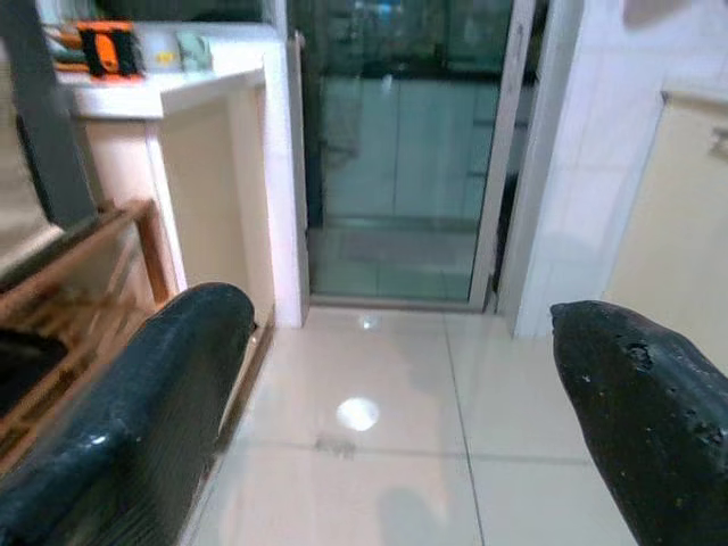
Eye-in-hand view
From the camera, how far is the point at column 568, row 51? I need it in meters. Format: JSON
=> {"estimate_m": 1.050}
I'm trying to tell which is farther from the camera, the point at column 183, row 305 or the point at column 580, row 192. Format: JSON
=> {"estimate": "point at column 580, row 192"}
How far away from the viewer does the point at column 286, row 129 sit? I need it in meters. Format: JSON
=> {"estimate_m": 1.172}
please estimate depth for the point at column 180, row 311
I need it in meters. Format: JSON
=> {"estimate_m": 0.080}
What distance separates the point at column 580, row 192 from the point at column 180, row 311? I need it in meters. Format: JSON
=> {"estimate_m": 1.264}
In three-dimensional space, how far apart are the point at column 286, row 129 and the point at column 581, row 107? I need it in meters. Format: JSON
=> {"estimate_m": 0.726}
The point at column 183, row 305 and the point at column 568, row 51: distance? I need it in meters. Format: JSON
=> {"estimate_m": 1.208}
